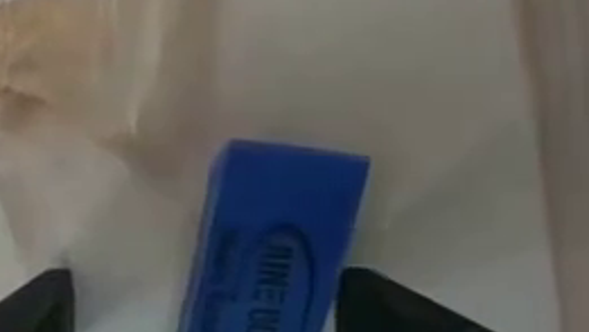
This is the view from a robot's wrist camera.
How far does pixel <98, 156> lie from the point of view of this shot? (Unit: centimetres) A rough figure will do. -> Around 10 cm.
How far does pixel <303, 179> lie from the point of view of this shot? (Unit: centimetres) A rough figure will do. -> Around 10 cm.
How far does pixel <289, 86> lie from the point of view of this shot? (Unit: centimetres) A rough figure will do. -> Around 10 cm.
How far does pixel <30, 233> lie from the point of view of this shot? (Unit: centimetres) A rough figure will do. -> Around 10 cm.
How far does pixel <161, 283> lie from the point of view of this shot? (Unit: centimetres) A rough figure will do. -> Around 11 cm.
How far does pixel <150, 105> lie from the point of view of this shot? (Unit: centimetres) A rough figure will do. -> Around 10 cm.
